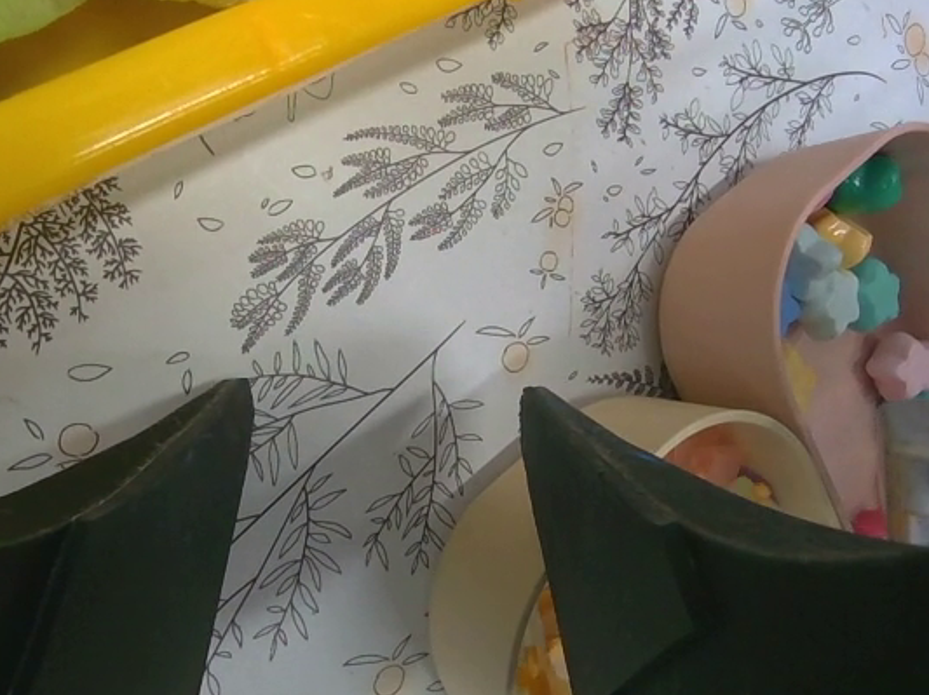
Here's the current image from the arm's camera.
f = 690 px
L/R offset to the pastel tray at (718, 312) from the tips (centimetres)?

8.8 centimetres to the right.

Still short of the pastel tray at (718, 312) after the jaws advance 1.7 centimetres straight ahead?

Yes.

